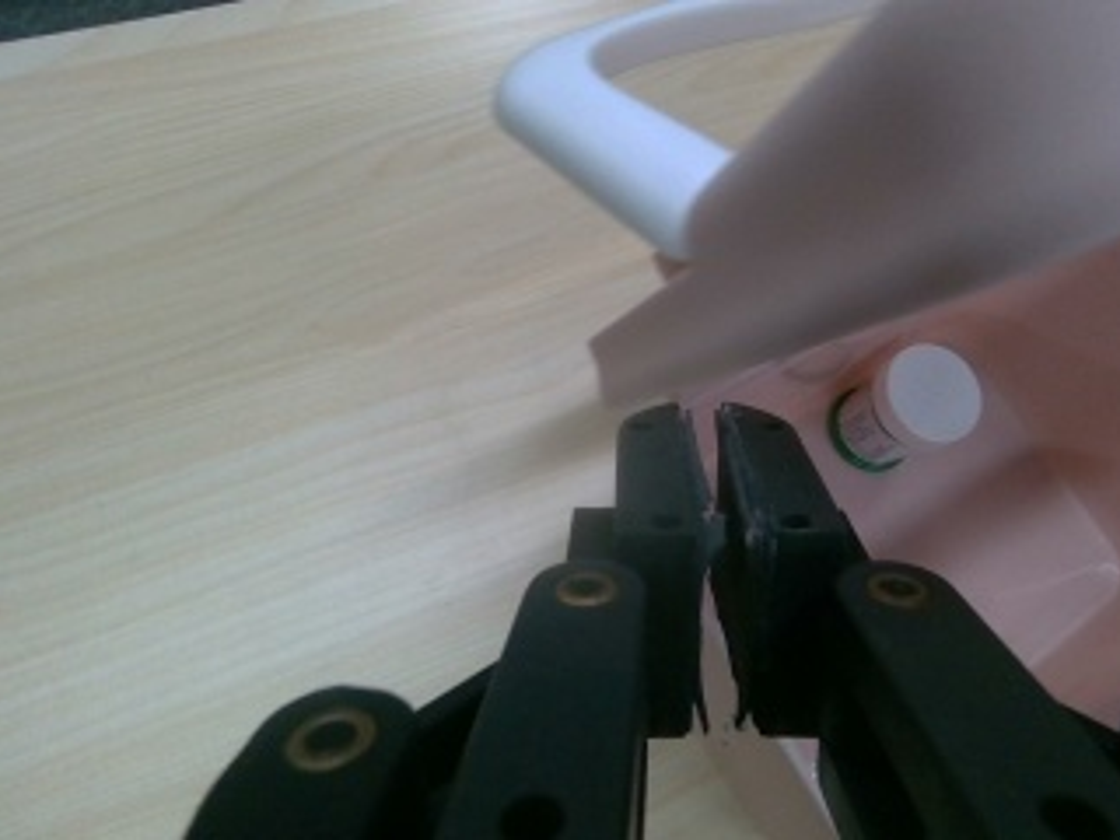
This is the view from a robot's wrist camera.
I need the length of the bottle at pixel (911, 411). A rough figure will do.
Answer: about 6 centimetres
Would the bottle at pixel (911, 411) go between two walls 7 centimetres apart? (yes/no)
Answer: yes
